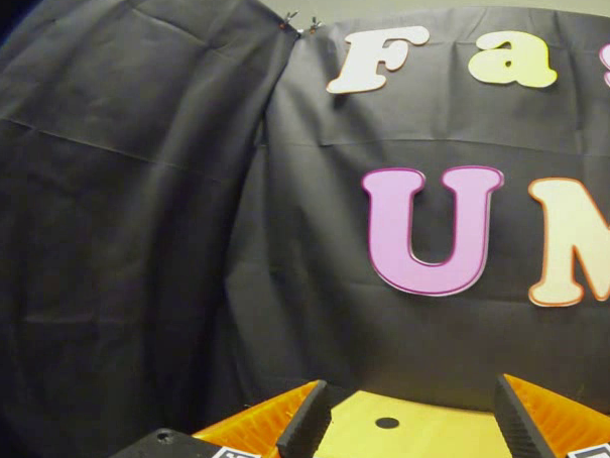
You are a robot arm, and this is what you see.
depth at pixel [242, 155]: 0.879 metres
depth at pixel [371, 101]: 0.750 metres
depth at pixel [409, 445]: 0.441 metres
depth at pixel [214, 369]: 0.793 metres
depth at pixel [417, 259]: 0.622 metres
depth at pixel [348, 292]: 0.710 metres
